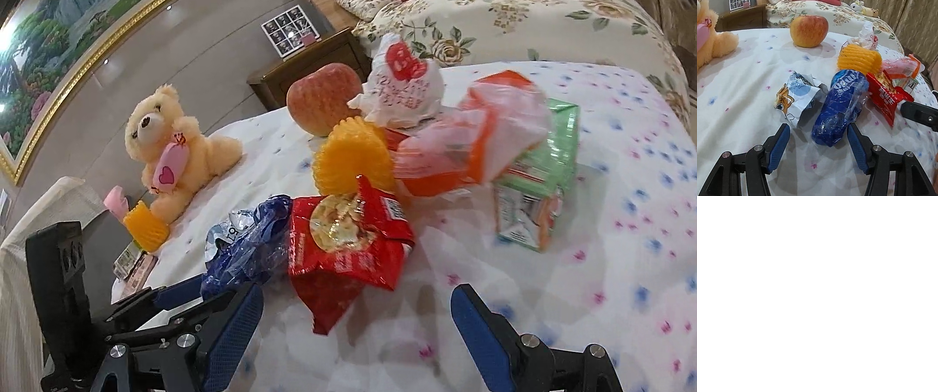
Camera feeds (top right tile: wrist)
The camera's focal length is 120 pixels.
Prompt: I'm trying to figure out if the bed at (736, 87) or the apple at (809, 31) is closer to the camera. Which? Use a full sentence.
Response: Of the bed at (736, 87) and the apple at (809, 31), the camera is closer to the bed.

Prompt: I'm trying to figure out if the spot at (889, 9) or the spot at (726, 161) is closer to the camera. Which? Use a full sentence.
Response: Of the spot at (889, 9) and the spot at (726, 161), the camera is closer to the spot at (726, 161).

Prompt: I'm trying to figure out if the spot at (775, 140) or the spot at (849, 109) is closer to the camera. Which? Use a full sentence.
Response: Of the spot at (775, 140) and the spot at (849, 109), the camera is closer to the spot at (775, 140).

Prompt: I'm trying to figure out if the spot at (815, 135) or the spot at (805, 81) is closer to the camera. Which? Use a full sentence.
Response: Of the spot at (815, 135) and the spot at (805, 81), the camera is closer to the spot at (815, 135).

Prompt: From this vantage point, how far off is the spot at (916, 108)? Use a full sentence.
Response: Seen from the camera, the spot at (916, 108) lies at a depth of 3.7 inches.

